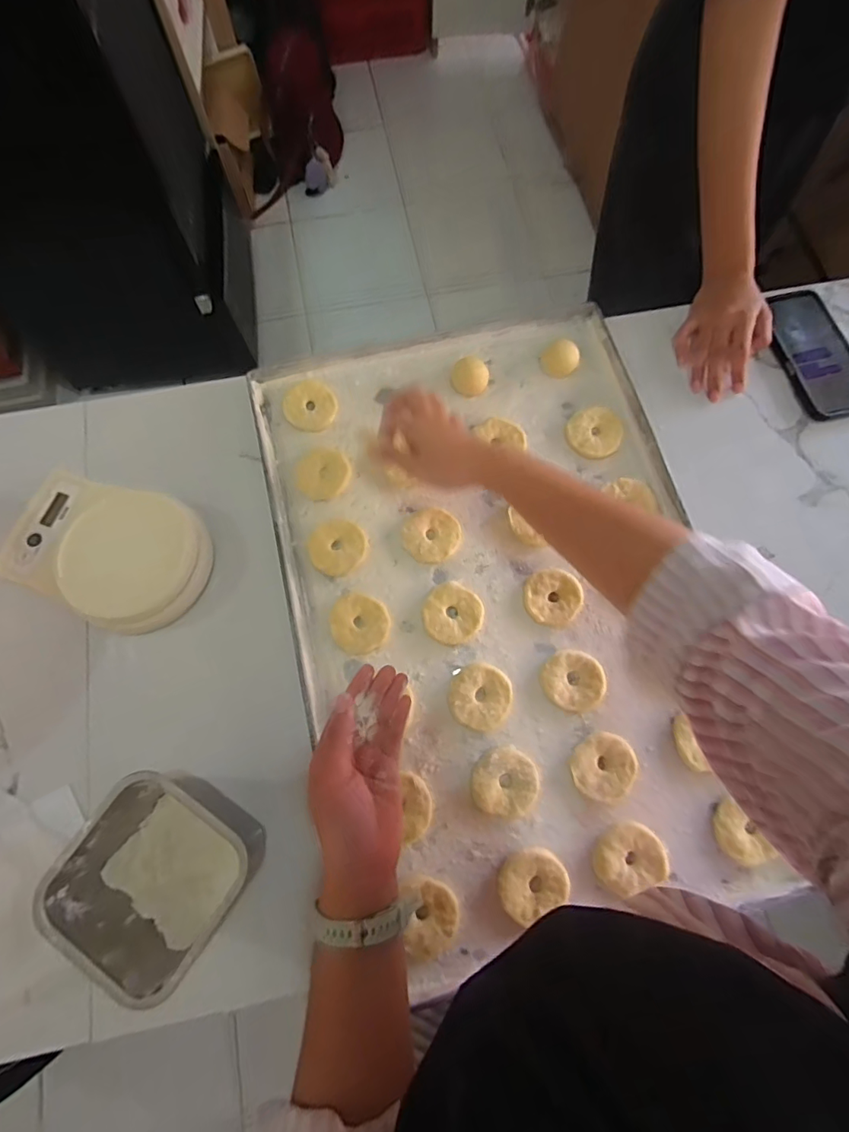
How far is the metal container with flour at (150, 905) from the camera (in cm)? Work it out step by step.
Edge pixels: (220, 791), (82, 971)
Physical size: about 17.7 cm
Apparent size = sqrt((220 - 82)^2 + (971 - 791)^2) = 227 px
Focal length: about 500 px
Depth = focal length * physical size / apparent size = 500 * 17.7 / 227 = 39.0 cm
